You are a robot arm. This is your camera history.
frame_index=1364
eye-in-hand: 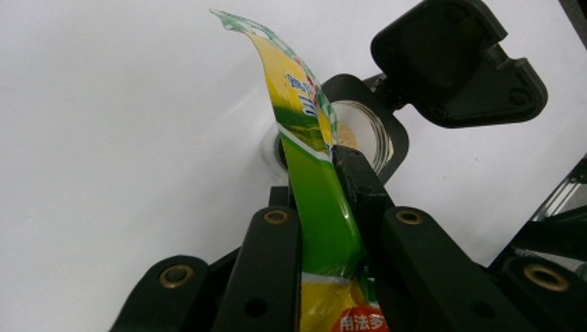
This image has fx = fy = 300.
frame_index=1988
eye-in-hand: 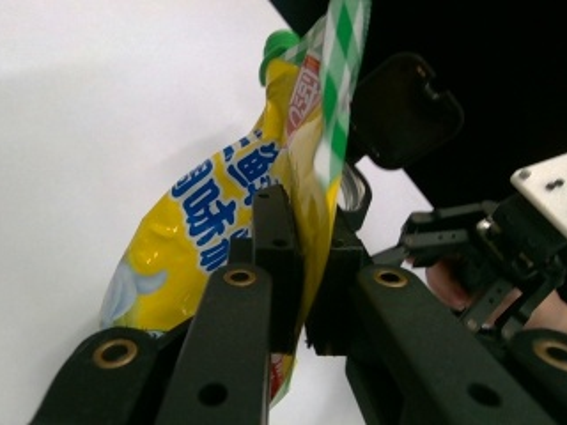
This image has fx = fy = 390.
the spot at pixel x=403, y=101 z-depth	288 mm
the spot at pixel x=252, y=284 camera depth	73 mm
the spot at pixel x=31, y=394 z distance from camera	168 mm
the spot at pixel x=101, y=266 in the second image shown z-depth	219 mm
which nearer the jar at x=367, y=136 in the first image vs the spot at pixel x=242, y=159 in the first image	the jar at x=367, y=136 in the first image
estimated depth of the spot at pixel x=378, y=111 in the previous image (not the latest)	194 mm
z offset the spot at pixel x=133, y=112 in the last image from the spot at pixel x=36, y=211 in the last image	83 mm
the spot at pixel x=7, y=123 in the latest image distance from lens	218 mm
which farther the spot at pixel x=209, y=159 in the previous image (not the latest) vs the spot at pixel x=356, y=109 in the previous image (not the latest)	the spot at pixel x=209, y=159 in the previous image (not the latest)
